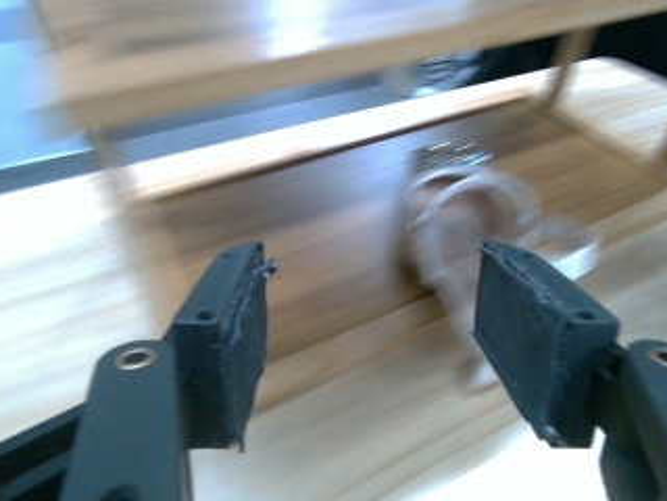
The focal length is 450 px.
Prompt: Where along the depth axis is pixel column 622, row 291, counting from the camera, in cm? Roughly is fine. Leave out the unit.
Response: 32

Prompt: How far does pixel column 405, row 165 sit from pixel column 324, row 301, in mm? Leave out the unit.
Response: 175

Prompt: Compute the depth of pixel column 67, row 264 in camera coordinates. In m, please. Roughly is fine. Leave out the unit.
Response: 0.32

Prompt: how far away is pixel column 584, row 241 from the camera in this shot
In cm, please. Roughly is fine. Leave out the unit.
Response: 34

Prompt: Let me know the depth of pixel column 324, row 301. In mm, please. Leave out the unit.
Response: 299

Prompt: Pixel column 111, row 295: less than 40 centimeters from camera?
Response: Yes.

